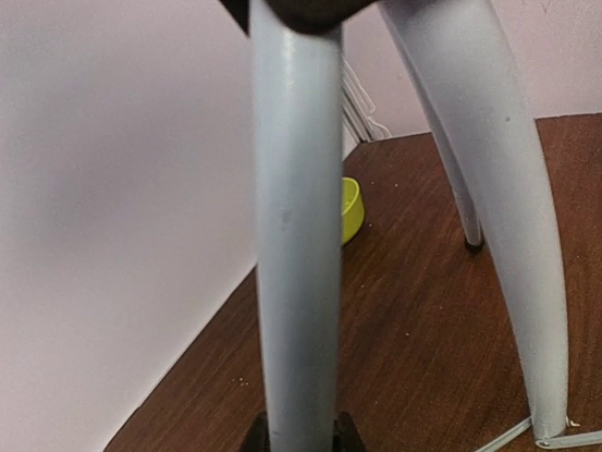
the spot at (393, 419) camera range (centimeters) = 24
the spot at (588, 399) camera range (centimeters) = 17
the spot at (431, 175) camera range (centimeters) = 47
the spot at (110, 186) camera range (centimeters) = 45
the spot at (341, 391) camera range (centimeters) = 29
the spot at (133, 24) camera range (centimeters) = 45
